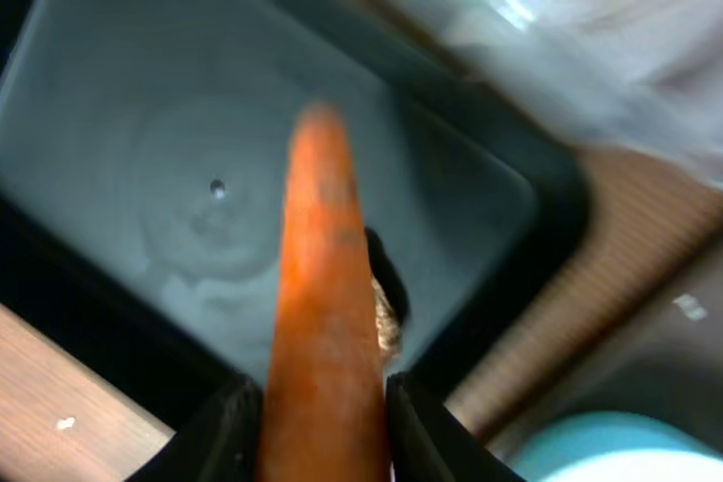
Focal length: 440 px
Question: Distance from the end of the fingers to the orange carrot at (324, 443), please. Measure in cm. Digits only.
Answer: 1.9

